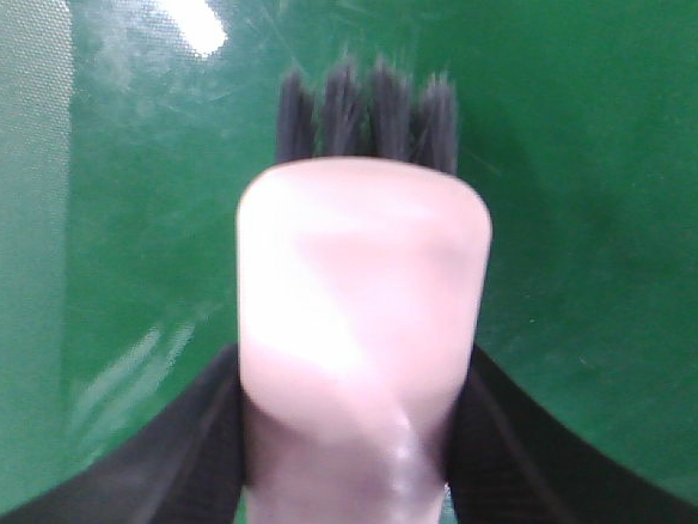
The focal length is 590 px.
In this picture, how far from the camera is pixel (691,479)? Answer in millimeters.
238
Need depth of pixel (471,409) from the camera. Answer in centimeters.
10.8
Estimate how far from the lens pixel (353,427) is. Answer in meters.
0.108
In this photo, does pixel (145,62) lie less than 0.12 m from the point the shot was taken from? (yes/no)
no
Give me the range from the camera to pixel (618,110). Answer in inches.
7.3
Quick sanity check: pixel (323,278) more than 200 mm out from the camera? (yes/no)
no
